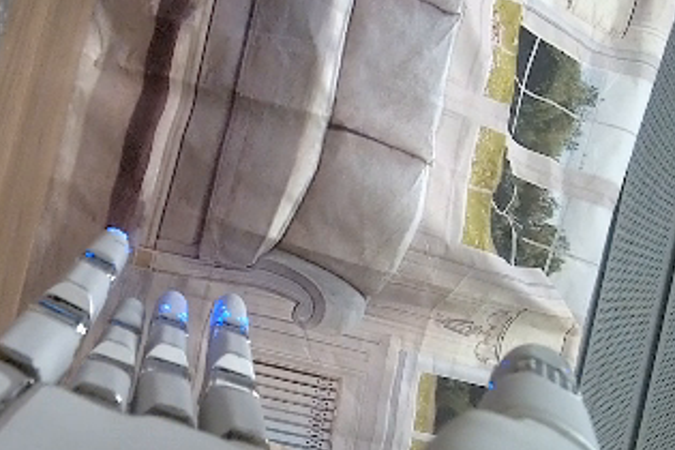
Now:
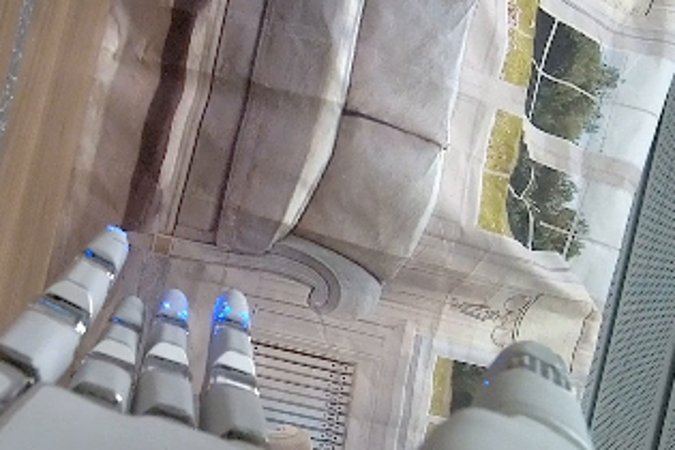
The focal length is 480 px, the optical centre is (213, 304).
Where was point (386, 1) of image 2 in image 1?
[372, 15]
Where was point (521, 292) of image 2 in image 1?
[504, 307]
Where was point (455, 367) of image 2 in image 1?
[438, 382]
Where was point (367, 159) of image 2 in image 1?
[353, 174]
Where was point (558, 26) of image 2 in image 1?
[539, 44]
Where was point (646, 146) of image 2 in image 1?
[623, 164]
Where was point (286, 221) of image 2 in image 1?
[270, 235]
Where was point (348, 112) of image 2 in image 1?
[333, 126]
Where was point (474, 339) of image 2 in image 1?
[458, 354]
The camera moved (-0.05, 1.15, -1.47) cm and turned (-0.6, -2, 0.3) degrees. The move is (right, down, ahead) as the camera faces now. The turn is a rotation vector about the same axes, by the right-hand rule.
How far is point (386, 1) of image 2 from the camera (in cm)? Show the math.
In image 1: (372, 15)
Lens distortion: small, but non-square pixels can throw off triangulation
Depth ≈ 59.7 cm
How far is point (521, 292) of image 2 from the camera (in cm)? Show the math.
In image 1: (504, 307)
Lens distortion: small
With the camera's turn undone = (504, 307) rotated by (0.6, 2, -0.3) degrees = (527, 300)
Shift in y = 300 - 292 = 8 px, too small to triangulate
Depth ≈ 67.6 cm
